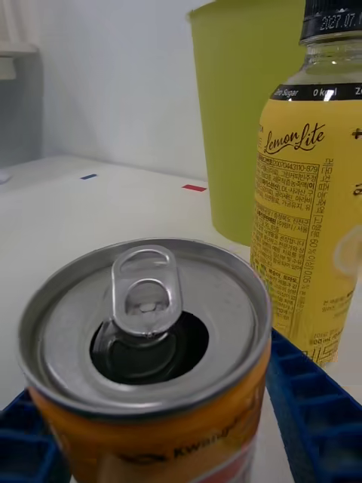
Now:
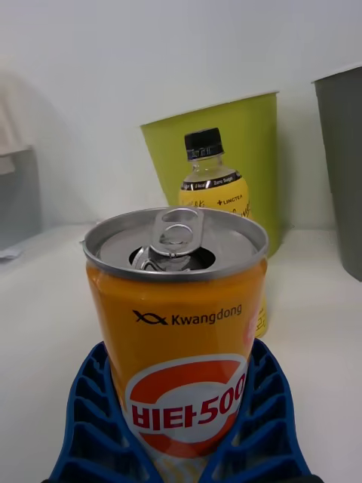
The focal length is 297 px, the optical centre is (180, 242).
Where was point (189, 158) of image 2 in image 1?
[306, 36]
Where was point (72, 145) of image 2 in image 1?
[88, 53]
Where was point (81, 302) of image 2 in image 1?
[69, 253]
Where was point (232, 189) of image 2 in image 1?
out of view
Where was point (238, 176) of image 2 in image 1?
out of view
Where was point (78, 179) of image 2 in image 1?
[90, 100]
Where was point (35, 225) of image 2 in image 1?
[34, 149]
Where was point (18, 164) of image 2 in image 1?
[20, 69]
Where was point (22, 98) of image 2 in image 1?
out of view
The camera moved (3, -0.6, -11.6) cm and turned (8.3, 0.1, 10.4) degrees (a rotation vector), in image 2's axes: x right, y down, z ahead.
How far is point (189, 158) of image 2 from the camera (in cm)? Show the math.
Same point in image 1: (306, 36)
Lens distortion: small
With the camera's turn undone = (306, 36) rotated by (-8.3, -0.1, -10.4) degrees = (262, 77)
Shift in y = 77 - 158 = -81 px
Pixels from centre = 77 - 242 = -165 px
Depth = (focal length * move down - pixels from centre * move ahead) / shift = (297 * (-0.6) - (-165) * (-11.6)) / (-81) = (-178.2 - 1914) / (-81) = -2092.2 / (-81) = 25.8 cm
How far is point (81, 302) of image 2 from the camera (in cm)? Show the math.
Same point in image 1: (69, 253)
Lens distortion: small
With the camera's turn undone = (69, 253) rotated by (-8.3, -0.1, -10.4) degrees = (74, 317)
Shift in y = 317 - 302 = 15 px
Pixels from centre = 317 - 242 = 75 px
Depth = (focal length * move down - pixels from centre * move ahead) / shift = (297 * (-0.6) - 75 * (-11.6)) / 15 = (-178.2 - (-870)) / 15 = 691.8 / 15 = 46.1 cm
